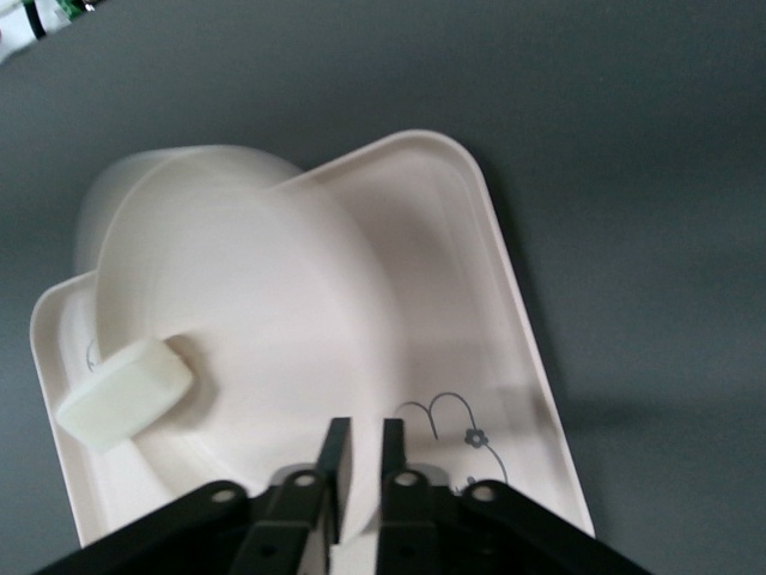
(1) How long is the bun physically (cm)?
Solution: 7.2 cm, roughly.
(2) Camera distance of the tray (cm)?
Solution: Close to 21.5 cm.
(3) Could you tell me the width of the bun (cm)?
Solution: Maybe 4.3 cm.
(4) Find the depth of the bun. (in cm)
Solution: The bun sits about 24.7 cm away.
